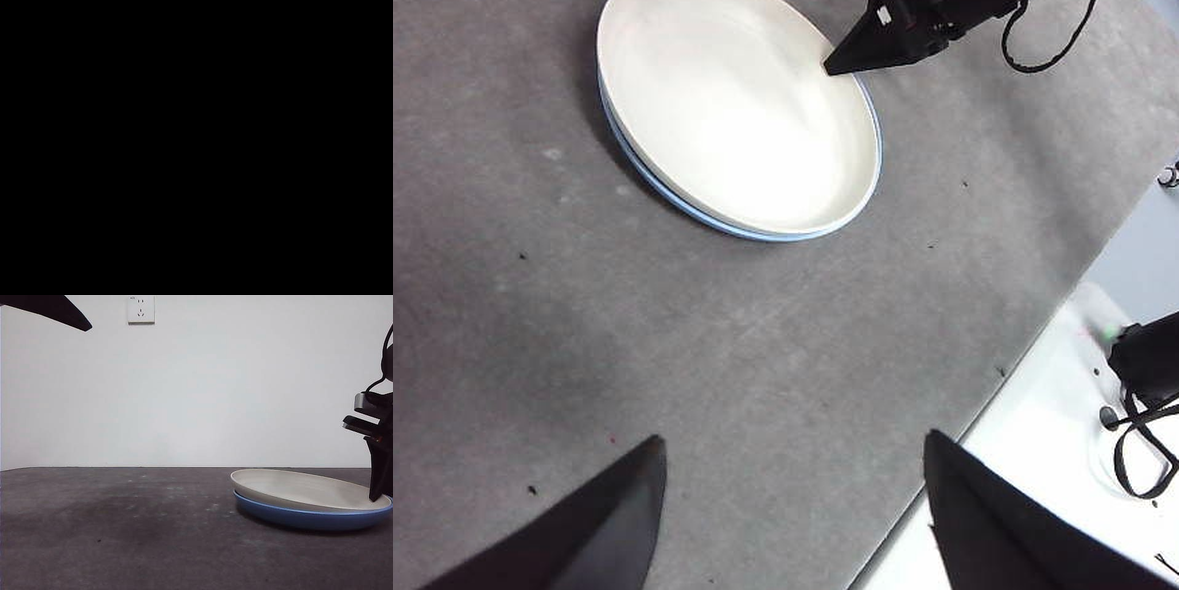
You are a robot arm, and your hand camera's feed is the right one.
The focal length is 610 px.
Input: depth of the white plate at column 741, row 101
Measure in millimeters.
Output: It's roughly 438 millimeters from the lens.
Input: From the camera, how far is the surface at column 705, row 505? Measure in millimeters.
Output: I'd say 325 millimeters.
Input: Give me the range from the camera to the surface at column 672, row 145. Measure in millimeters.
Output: 396 millimeters.
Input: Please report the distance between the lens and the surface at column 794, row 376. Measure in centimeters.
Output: The depth is 37.6 centimeters.
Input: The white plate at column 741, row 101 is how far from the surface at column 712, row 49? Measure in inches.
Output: Roughly 1.8 inches.
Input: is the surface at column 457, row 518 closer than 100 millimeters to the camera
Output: no
